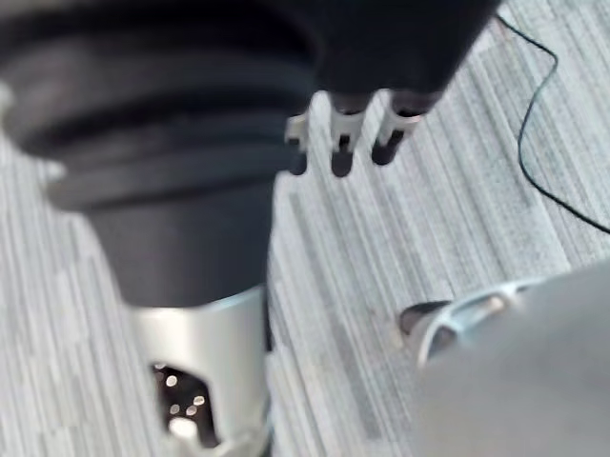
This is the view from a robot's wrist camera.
**Of the spot at 193,358 and the spot at 510,396, is the latter farther from the camera? Answer yes or no.**
yes

**Quick one: depth of the spot at 242,112?**
2.4 in.

**How far off is the spot at 265,228 from whoever took this picture?**
Looks like 2.9 in.

**Estimate how far from the lens the spot at 87,307 is.**
Around 33.7 in.

